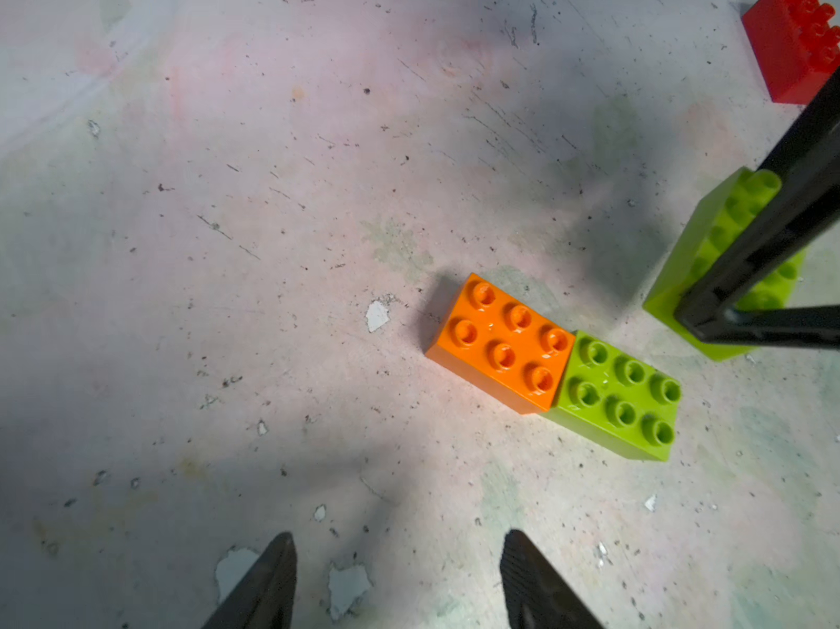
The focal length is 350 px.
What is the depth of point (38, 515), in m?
0.114
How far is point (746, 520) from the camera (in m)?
0.152
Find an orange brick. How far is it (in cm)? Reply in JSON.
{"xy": [500, 345], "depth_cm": 12.7}
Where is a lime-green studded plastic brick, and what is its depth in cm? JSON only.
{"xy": [616, 402], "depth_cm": 12.7}
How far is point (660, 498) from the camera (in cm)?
14.7
